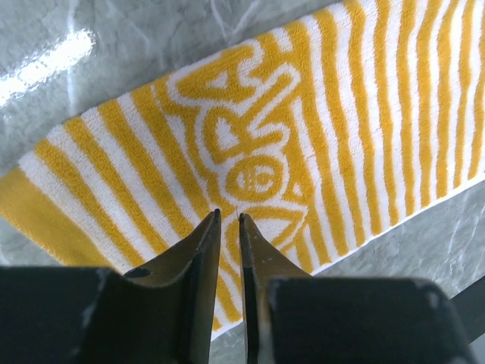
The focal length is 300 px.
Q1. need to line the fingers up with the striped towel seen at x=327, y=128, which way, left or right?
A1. right

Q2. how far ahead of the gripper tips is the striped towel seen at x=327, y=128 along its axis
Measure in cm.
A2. 5.9 centimeters

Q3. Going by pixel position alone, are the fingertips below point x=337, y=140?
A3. yes

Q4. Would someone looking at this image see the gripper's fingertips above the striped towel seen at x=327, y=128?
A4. no

